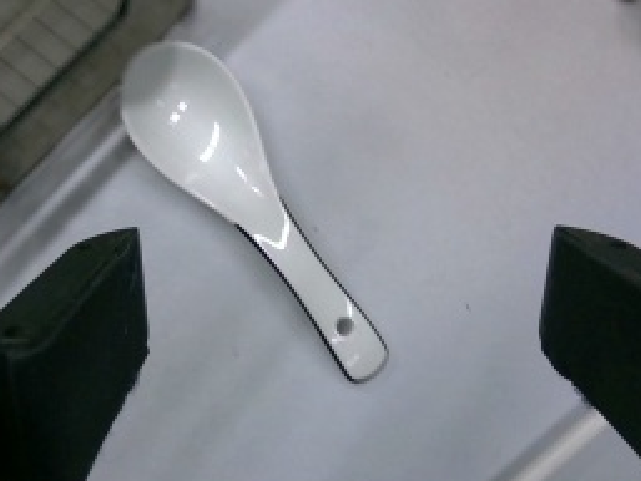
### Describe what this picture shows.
A shiny white spoon with a dark edge and a hole in its handle lies on a pale surface between two dark gripper fingers.

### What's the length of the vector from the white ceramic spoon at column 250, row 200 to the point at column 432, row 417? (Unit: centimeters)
9.9

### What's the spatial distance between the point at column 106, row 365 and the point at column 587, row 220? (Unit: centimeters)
19.0

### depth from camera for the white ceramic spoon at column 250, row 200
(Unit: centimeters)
19.3

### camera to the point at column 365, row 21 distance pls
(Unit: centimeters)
22.1

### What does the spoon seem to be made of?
Glossy ceramic

